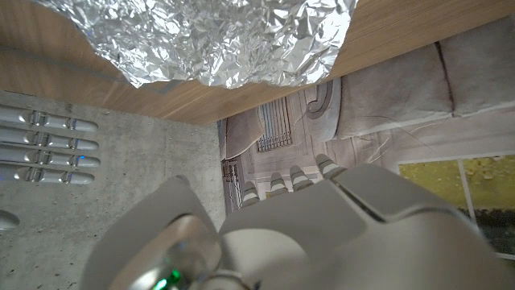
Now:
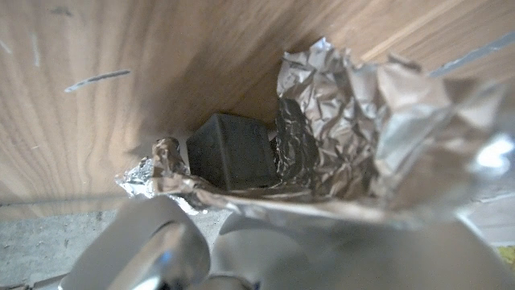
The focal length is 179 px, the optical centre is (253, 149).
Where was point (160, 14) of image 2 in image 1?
out of view
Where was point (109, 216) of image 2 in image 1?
[81, 109]
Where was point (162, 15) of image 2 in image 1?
out of view
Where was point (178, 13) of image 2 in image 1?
out of view
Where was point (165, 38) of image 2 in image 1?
out of view
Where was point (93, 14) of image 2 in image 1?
out of view
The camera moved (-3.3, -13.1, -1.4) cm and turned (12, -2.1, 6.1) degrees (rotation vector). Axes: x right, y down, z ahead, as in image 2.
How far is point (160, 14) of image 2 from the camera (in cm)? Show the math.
Match in image 1: out of view, so can't triangulate
Depth ≈ 6.2 cm
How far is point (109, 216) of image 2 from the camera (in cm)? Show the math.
Match in image 1: (81, 109)
Lens distortion: small, but non-square pixels can throw off triangulation
Depth ≈ 54.9 cm
